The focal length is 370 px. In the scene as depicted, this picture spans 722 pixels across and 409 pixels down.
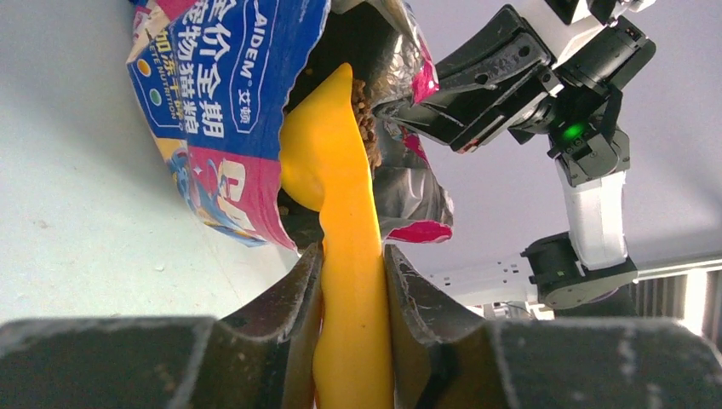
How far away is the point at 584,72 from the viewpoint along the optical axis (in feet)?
1.014

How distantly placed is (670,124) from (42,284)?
39.08 inches

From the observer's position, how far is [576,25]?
0.250m

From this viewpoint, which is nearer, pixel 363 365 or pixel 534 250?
pixel 363 365

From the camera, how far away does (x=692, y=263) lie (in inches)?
33.45

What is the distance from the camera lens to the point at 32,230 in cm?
22.3

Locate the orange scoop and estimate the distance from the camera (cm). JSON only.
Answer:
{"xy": [339, 162], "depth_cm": 15.7}

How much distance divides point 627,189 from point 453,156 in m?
0.391

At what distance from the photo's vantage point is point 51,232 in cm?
23.3

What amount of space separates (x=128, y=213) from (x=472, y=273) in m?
0.485

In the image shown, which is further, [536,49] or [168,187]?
[168,187]

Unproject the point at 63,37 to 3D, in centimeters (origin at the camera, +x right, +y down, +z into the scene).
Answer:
(-22.3, -12.5, 27.0)

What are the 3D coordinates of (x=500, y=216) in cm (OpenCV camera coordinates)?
(32.6, 2.5, 87.2)

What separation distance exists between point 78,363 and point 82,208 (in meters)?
0.284

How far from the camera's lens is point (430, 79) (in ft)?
0.771

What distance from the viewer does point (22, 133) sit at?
22.9 centimetres

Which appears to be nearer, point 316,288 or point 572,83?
point 316,288

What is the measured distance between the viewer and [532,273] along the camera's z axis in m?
0.546
